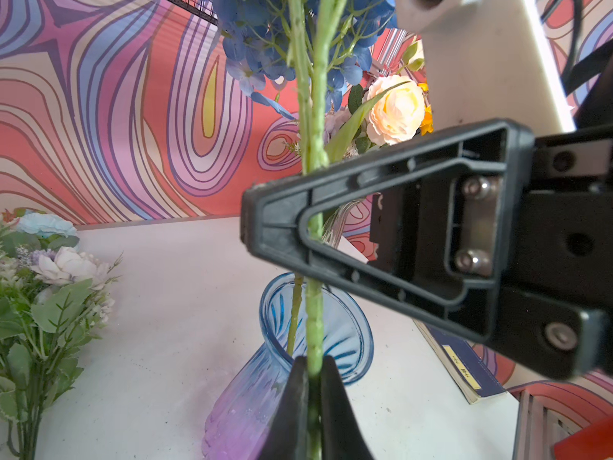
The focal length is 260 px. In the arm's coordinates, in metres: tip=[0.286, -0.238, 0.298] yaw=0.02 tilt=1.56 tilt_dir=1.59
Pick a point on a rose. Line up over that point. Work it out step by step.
Rose: pixel (71, 267)
Going straight down, the gripper lands at: (311, 375)
Error right in the image ~ -0.201 m
Error up in the image ~ 0.161 m
Image right, in the arm's axes = (cos(yaw), sin(yaw)) = (cos(0.02), sin(0.02)) = (1.000, 0.020)
Image up, in the arm's axes = (-sin(yaw), cos(yaw)) = (-0.020, 1.000)
Move = error right * image right + error up * image up = -0.201 * (1.000, 0.020) + 0.161 * (-0.020, 1.000) = (-0.204, 0.157) m
New position = tip + move = (0.286, -0.238) + (-0.204, 0.157) = (0.082, -0.081) m
Distance to move = sqrt((-0.204)**2 + 0.157**2) = 0.257 m
Lined up before the move (within 0.02 m)? 0.257 >= 0.02, so no
